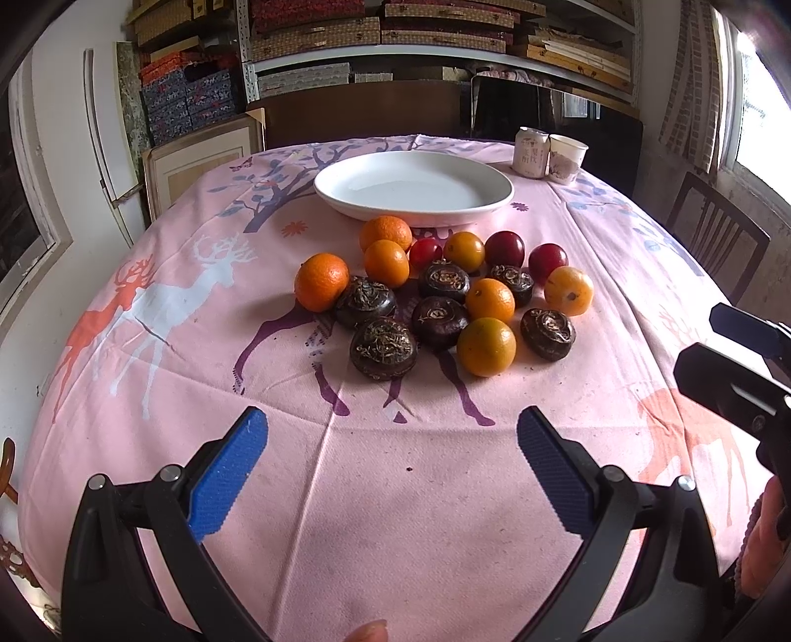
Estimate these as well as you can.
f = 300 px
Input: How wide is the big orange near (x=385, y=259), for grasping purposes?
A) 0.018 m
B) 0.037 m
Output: B
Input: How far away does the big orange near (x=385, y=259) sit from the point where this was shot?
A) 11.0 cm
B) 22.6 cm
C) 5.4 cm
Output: B
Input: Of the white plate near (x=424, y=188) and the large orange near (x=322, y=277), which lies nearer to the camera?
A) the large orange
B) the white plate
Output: A
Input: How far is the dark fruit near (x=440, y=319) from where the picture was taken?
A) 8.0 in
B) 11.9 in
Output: A
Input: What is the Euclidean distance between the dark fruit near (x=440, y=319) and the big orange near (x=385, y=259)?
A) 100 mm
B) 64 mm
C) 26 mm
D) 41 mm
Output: B
